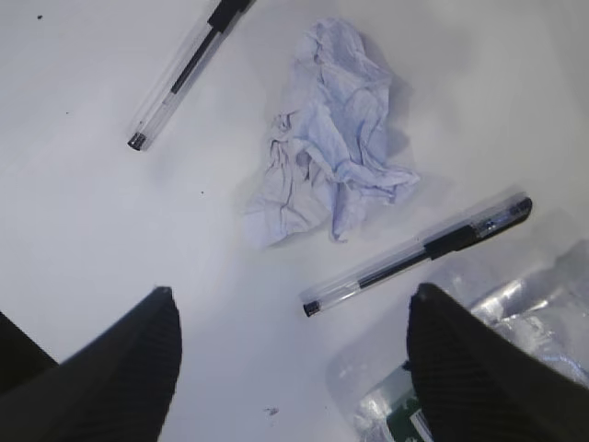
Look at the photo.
- How far is the pen at pixel (513, 211) displaced sideways from the gripper fingers?
[A] left: 5 inches
[B] right: 5 inches
- [B] right: 5 inches
- From the tips of the fingers, how far forward along the approach axis is the pen at pixel (513, 211)?
[A] 6 inches
[B] 11 inches
[C] 3 inches
- [A] 6 inches
